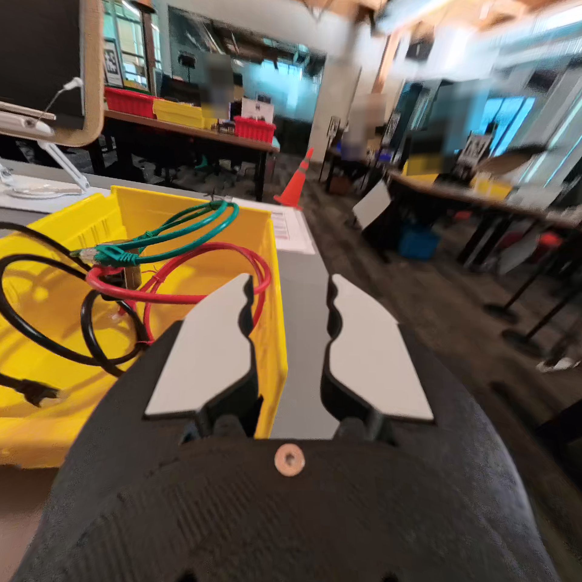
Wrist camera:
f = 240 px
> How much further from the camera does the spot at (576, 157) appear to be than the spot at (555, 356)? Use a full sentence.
In this image, the spot at (576, 157) is behind the spot at (555, 356) by roughly 330.3cm.
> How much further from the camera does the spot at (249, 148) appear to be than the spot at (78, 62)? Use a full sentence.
In this image, the spot at (249, 148) is behind the spot at (78, 62) by roughly 130.6cm.
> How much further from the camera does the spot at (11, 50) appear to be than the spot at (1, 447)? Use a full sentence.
In this image, the spot at (11, 50) is behind the spot at (1, 447) by roughly 20.7cm.
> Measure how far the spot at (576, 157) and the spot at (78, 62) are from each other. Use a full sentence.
Going straight from the spot at (576, 157) to the spot at (78, 62) covers 760.3cm.
